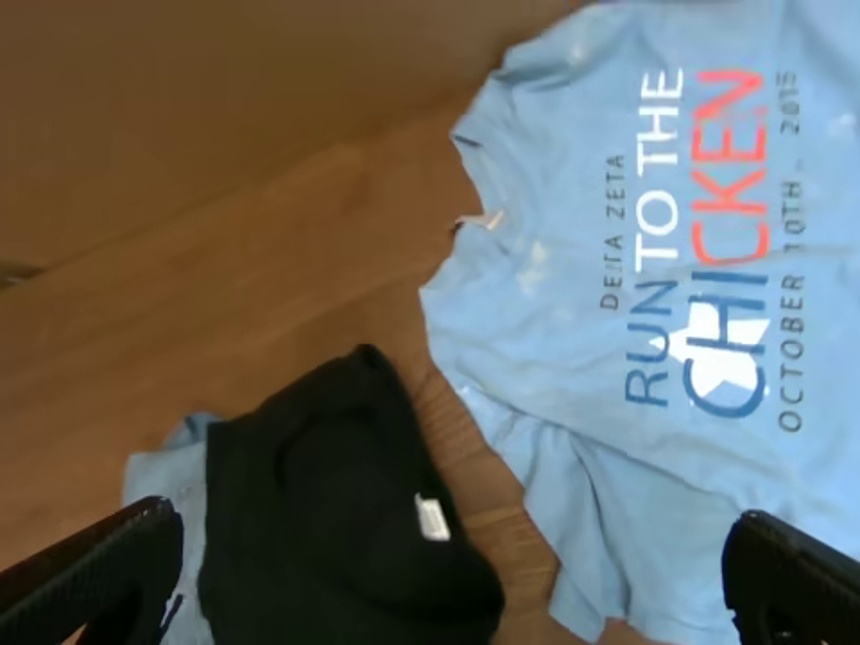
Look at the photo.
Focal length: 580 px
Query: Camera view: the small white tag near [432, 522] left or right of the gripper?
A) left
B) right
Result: A) left
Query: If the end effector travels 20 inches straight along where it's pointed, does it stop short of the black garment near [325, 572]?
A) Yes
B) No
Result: B) No
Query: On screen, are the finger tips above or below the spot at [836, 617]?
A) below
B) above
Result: B) above
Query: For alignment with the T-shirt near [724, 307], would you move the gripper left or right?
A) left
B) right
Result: B) right
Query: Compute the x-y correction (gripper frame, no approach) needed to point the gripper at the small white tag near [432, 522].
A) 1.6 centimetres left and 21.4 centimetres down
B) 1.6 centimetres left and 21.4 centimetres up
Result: A) 1.6 centimetres left and 21.4 centimetres down
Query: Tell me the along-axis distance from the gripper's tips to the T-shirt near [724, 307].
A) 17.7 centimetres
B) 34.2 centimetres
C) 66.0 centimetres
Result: B) 34.2 centimetres
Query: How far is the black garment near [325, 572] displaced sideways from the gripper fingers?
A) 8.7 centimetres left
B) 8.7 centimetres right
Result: A) 8.7 centimetres left
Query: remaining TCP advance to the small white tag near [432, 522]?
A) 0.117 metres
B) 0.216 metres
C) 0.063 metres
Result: B) 0.216 metres
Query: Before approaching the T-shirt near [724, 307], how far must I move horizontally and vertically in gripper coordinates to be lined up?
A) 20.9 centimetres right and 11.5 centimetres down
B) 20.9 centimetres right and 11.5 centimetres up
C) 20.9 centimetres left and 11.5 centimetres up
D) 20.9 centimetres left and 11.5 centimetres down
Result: A) 20.9 centimetres right and 11.5 centimetres down
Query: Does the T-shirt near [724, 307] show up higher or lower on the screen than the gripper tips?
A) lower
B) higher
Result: B) higher
